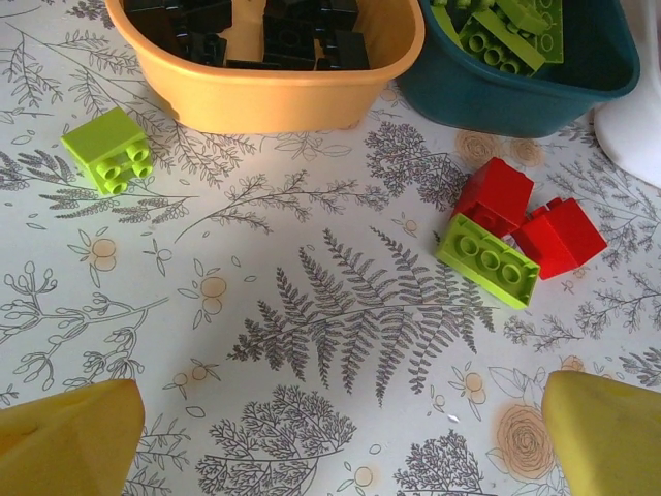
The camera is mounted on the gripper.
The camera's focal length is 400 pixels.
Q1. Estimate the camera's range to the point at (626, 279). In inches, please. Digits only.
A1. 11.4

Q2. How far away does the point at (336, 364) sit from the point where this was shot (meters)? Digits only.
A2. 0.214

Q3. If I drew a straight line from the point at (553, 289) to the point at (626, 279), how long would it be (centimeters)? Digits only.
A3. 6.9

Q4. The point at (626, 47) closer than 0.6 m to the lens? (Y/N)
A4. Y

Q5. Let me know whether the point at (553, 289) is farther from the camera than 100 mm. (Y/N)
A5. Y

